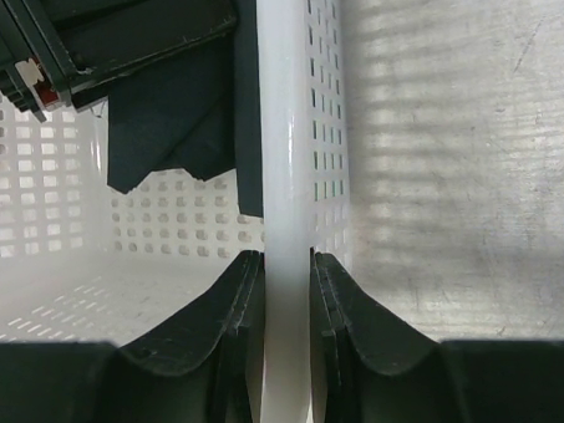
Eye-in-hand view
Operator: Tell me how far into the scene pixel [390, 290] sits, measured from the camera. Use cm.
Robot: The camera is 22.1 cm from pixel [390, 290].
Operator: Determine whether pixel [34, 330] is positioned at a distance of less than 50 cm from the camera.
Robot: yes
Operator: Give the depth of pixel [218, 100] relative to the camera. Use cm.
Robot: Pixel [218, 100] sits about 23.4 cm away.
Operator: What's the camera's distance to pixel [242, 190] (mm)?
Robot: About 226 mm.
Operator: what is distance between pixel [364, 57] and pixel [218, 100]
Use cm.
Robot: Approximately 7.1 cm.
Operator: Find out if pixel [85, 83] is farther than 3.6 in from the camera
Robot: yes
